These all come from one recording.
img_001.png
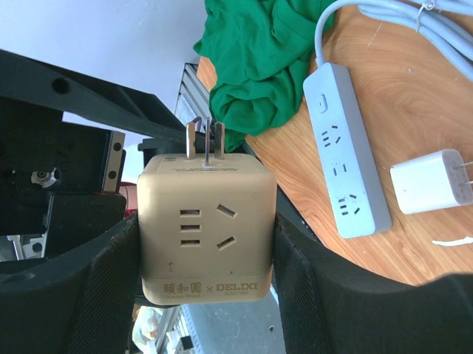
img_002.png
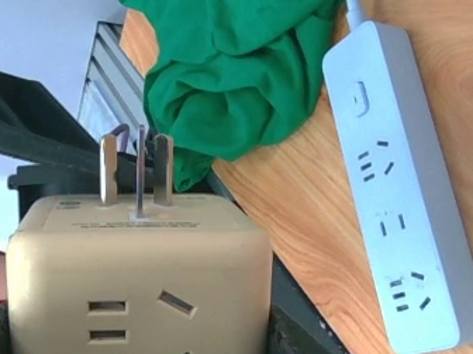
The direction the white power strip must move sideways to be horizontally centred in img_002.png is left.
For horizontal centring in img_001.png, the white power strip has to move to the left.
